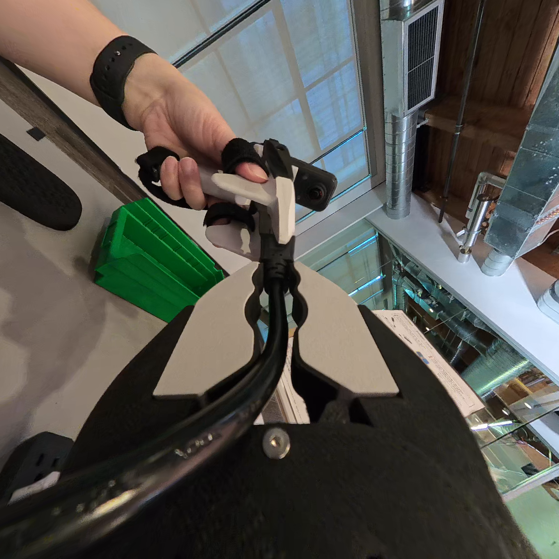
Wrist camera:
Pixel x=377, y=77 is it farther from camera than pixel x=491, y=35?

Yes.

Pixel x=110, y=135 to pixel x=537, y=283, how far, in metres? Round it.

4.4 meters.

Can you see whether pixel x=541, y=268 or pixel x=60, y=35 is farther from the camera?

Pixel x=541, y=268.

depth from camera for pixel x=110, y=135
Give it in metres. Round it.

2.2 meters.

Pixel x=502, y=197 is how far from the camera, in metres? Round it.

1.9 meters.

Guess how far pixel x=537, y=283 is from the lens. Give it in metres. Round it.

2.4 meters.

